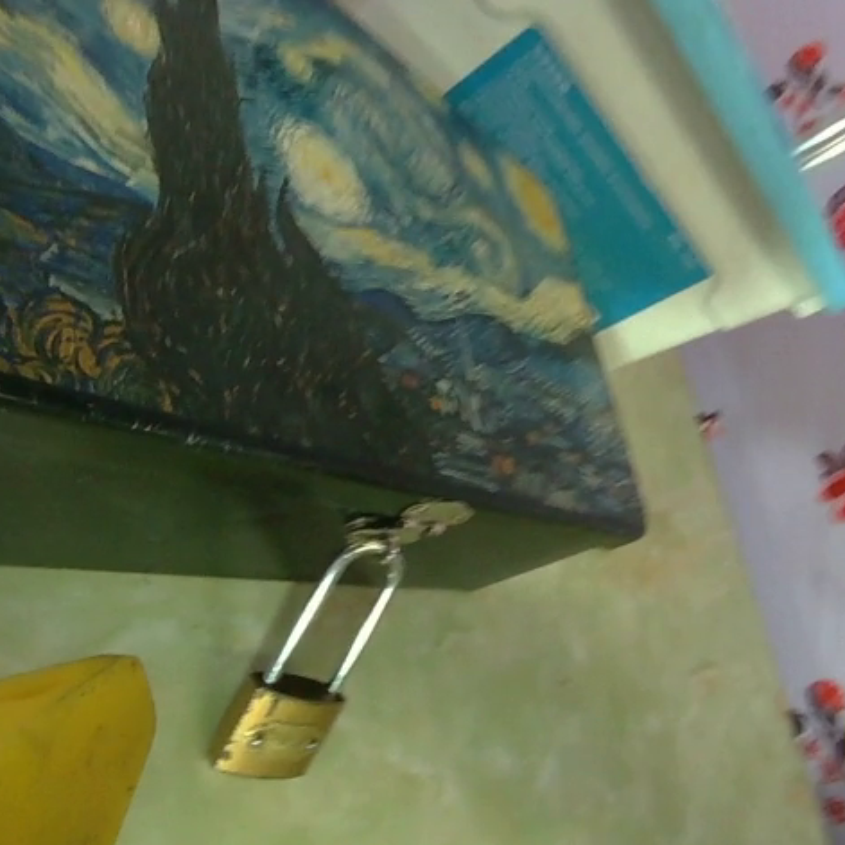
Input: distance from fingertips to the painted box near [241, 305]? A rough figure will do.
Output: 9 cm
Input: In the camera on the hand, the padlock near [286, 722] is how much up or down from the gripper center line? A rough figure will do.
Output: down: 9 cm
Input: What is the lateral distance, with direction, from the gripper tips to the padlock near [286, 722]? A rough figure will do.
Output: left: 6 cm
Input: what's the forward distance to the hasp near [399, 524] from the fingertips along the gripper's pointing direction
A rough figure will do.
Output: 8 cm
Input: Approach-axis distance from fingertips to the padlock near [286, 722], please. A rough figure will do.
Output: 6 cm
